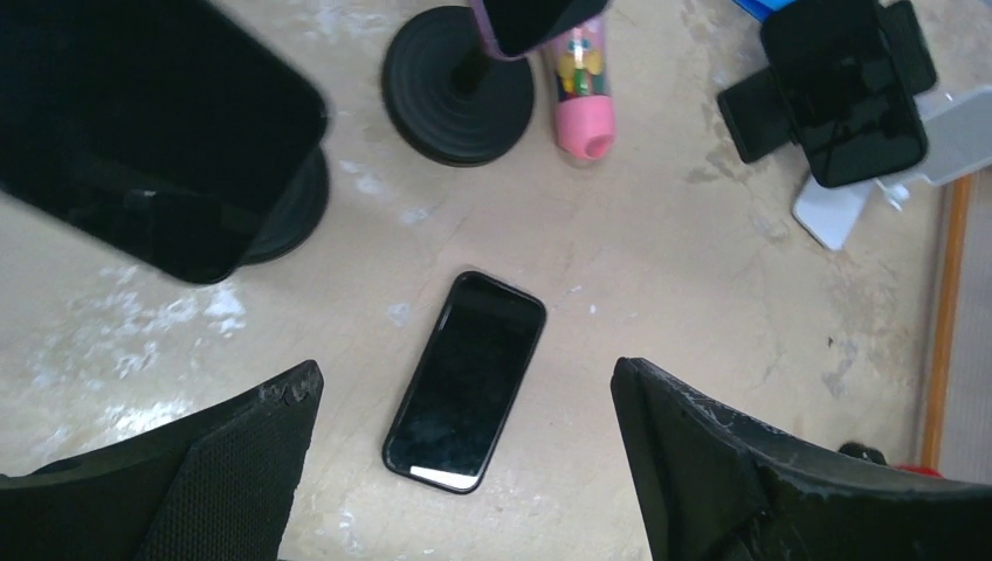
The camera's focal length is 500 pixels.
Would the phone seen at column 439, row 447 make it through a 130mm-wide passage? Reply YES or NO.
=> YES
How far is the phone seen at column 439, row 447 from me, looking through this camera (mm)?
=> 350mm
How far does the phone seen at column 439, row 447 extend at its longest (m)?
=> 0.15m
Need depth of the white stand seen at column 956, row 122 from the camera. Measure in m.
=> 0.38m
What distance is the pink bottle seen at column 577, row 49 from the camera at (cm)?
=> 35cm
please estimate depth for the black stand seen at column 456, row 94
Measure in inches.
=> 14in
